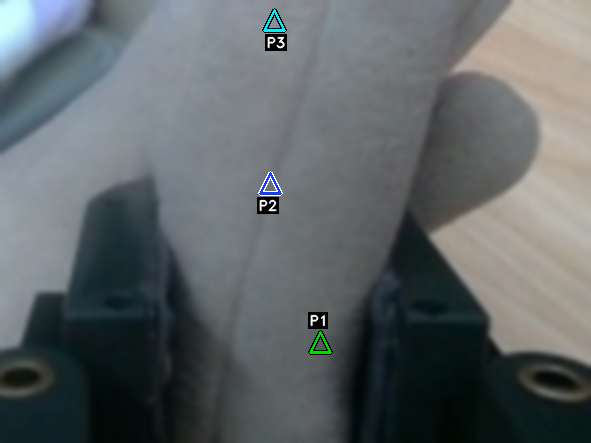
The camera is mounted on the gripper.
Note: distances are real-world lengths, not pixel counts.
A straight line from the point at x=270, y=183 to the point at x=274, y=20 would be 1.7 cm long.
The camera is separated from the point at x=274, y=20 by 8.5 cm.
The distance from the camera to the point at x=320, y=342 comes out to 8.6 cm.
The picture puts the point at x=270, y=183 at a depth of 8.6 cm.
